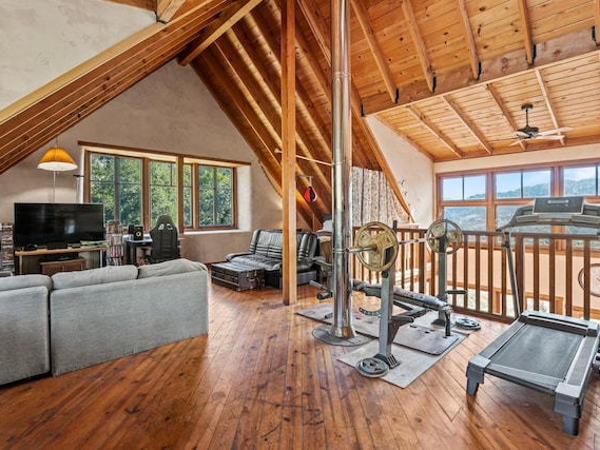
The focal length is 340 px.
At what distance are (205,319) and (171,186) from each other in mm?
4733

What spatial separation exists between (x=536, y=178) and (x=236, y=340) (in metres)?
7.07

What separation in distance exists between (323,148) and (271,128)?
121cm

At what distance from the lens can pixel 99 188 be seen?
254 inches

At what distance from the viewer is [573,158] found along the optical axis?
20.8ft

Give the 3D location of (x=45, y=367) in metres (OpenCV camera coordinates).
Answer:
(-1.82, 1.02, 2.45)

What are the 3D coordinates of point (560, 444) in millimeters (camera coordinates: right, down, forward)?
(1353, 1138, 1710)

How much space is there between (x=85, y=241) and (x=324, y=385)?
5237 mm

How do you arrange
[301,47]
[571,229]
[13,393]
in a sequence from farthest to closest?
[571,229] > [301,47] > [13,393]

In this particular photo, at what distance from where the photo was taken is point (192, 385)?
7.74ft

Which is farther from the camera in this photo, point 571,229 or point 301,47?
point 571,229

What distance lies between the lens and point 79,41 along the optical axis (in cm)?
251

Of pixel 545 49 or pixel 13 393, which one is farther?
pixel 545 49

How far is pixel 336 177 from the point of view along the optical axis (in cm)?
332

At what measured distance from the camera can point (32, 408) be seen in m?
2.10

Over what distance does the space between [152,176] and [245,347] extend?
5.26 meters

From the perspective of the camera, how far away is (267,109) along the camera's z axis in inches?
261

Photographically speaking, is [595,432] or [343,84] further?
[343,84]

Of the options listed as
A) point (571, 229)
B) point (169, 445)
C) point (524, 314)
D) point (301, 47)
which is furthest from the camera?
point (571, 229)

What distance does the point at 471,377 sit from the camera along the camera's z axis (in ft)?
7.12

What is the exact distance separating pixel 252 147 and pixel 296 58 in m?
2.98

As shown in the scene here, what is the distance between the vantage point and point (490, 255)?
382 cm

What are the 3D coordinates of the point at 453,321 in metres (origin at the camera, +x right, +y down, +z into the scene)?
(1.62, 1.02, 3.49)
